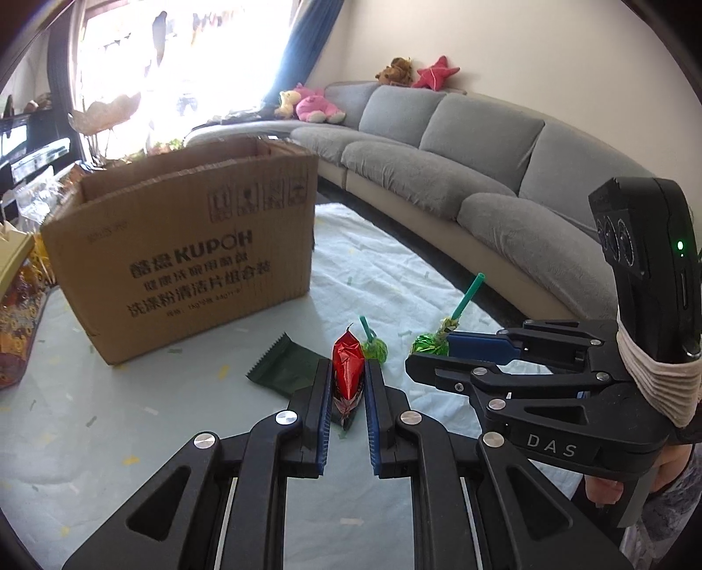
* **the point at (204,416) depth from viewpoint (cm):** 17.1
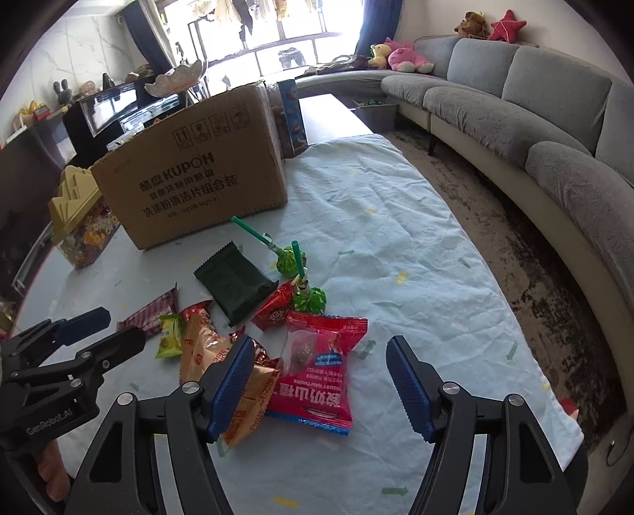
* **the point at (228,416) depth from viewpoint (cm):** 7.5
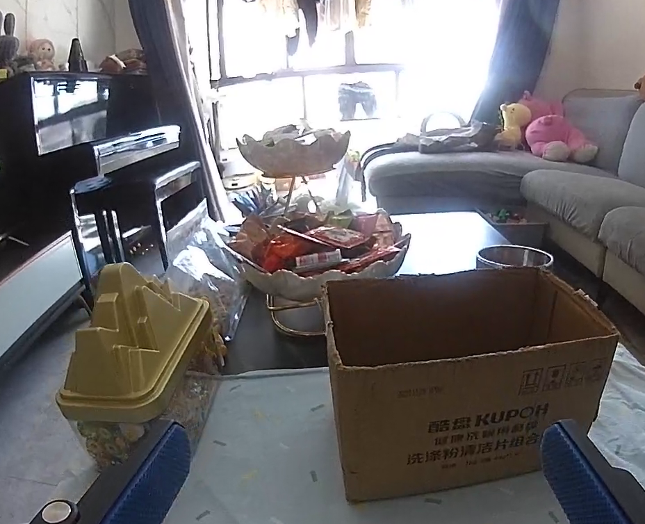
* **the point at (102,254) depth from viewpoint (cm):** 205.3
